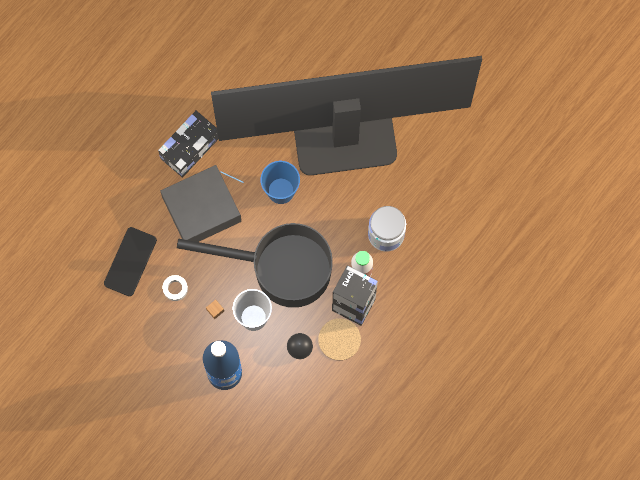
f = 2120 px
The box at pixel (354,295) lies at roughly 4.43 meters from the camera.
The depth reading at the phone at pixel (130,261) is 4.65 meters.
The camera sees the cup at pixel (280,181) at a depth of 4.70 meters.
